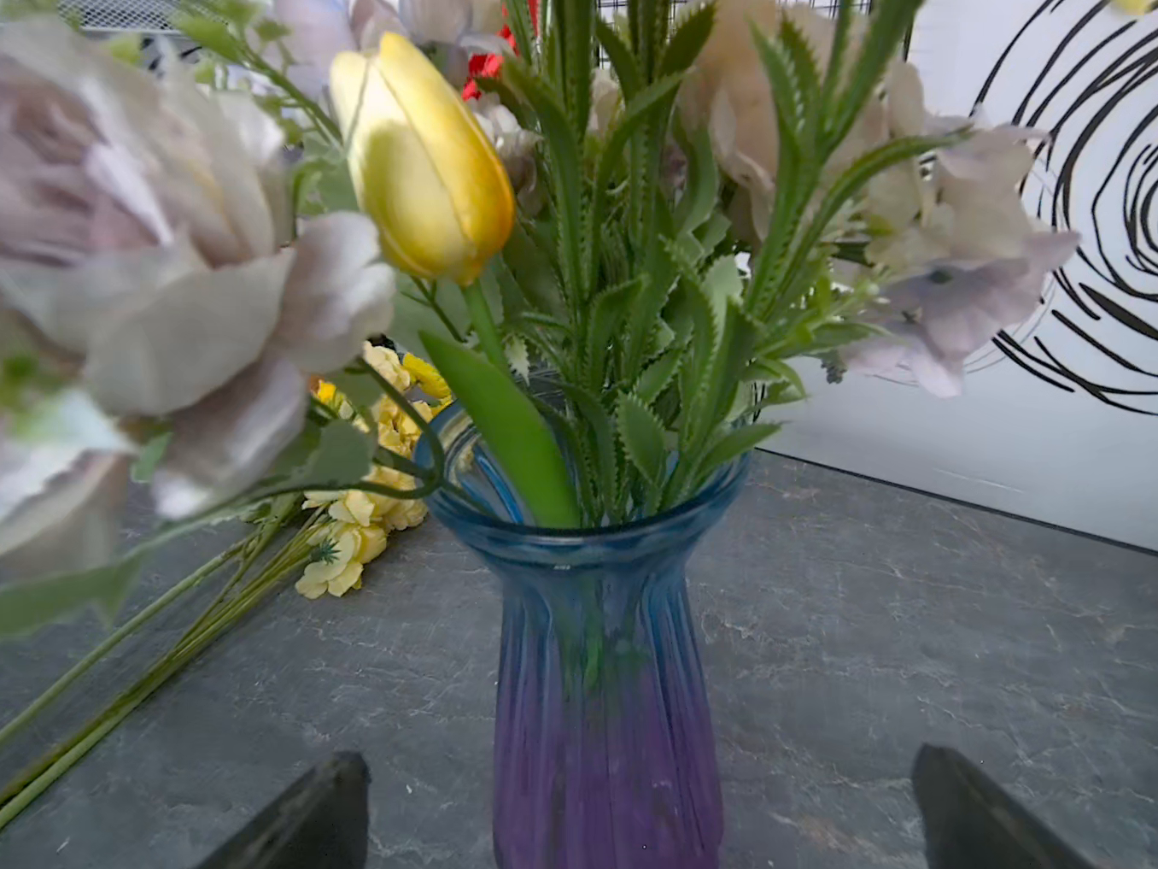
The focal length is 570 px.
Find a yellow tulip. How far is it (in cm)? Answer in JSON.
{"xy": [429, 173], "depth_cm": 11.6}
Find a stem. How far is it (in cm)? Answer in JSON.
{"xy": [36, 707], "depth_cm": 35.1}
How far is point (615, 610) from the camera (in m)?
0.163
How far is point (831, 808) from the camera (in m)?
0.299
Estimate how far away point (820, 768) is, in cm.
31.7
